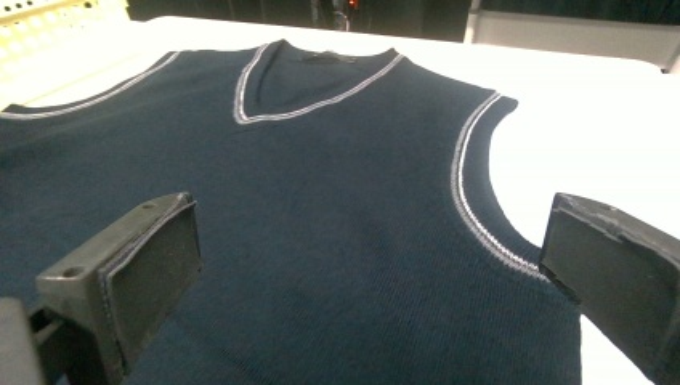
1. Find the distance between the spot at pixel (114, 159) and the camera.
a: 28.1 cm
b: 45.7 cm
a: 28.1 cm
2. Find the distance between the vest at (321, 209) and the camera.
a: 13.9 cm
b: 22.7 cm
b: 22.7 cm
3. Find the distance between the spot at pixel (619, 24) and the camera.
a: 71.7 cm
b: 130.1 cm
b: 130.1 cm
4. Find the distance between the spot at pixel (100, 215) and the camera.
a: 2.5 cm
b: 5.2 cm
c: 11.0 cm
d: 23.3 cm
d: 23.3 cm
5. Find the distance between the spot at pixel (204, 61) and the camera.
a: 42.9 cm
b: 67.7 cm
a: 42.9 cm
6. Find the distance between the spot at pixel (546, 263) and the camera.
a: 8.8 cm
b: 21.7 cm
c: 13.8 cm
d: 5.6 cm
a: 8.8 cm
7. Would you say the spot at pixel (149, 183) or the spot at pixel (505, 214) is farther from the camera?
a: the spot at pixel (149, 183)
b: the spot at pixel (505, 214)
a: the spot at pixel (149, 183)
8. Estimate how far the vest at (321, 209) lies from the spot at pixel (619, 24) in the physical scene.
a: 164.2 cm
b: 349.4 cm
a: 164.2 cm
